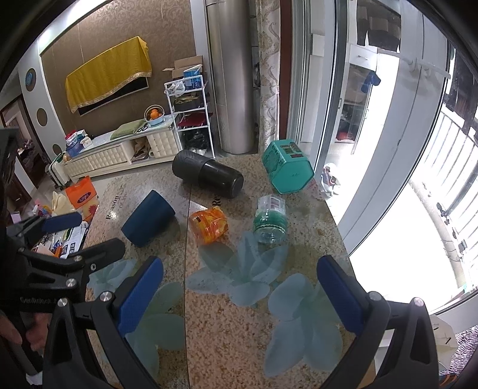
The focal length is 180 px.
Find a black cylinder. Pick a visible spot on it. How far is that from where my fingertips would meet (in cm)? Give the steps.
Where the fingertips would meet: at (242, 254), depth ≈ 12.9 cm
Black cylinder: at (223, 180), depth ≈ 39.2 cm
Ahead = object depth − fingertip depth = 39.2 − 12.9 = 26.3 cm
Right of the fingertips ≈ -3.9 cm
Down from the fingertips ≈ -8.8 cm
Distance = √(ahead² + right² + down²) = √(26.3² + (-3.9)² + (-8.8)²) = 28.0 cm
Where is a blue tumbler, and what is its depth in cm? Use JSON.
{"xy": [153, 215], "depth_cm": 34.7}
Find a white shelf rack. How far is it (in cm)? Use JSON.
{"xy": [178, 115], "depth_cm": 154.3}
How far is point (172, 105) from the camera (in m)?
1.36
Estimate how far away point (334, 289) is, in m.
0.08
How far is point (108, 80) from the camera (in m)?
1.22
